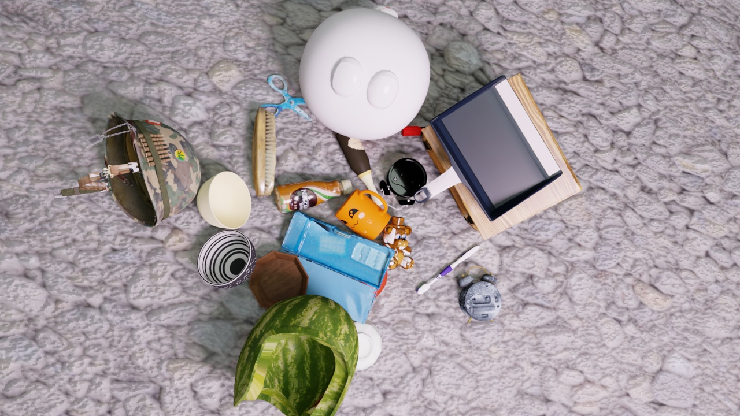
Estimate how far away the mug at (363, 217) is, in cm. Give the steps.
Edge pixels: (348, 198), (384, 227)
Actual span ≈ 10.1 cm
Apparent span = sqrt((384 - 348)^2 + (227 - 198)^2) = 46 px
Focal length ≈ 530 px
Distance = focal length * actual span / apparent span = 530 * 10.1 / 46 = 116.4 cm
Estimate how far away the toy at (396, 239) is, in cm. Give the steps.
Edge pixels: (399, 216), (402, 268)
Actual span ≈ 11.4 cm
Apparent span = sqrt((402 - 399)^2 + (268 - 216)^2) = 52 px
Distance = focal length * actual span / apparent span = 530 * 11.4 / 52 = 116.2 cm
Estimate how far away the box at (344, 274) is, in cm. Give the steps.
Edge pixels: (281, 247), (380, 288)
Actual span ≈ 22.8 cm
Apparent span = sqrt((380 - 281)^2 + (288 - 247)^2) = 107 px
Distance = focal length * actual span / apparent span = 530 * 22.8 / 107 = 112.9 cm
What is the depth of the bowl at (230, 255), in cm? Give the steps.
Edge pixels: (197, 259), (256, 259)
Actual span ≈ 12.1 cm
Apparent span = 256 - 197 = 59 px
Distance = focal length * actual span / apparent span = 530 * 12.1 / 59 = 108.7 cm
